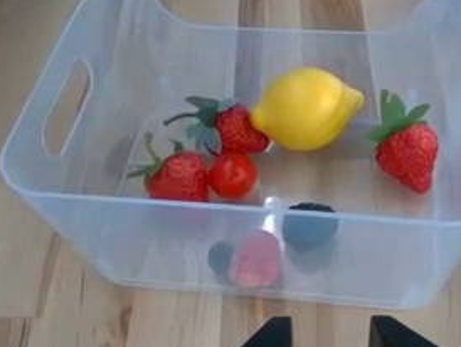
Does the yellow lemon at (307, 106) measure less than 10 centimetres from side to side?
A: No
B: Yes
B

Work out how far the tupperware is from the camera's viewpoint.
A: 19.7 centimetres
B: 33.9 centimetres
B

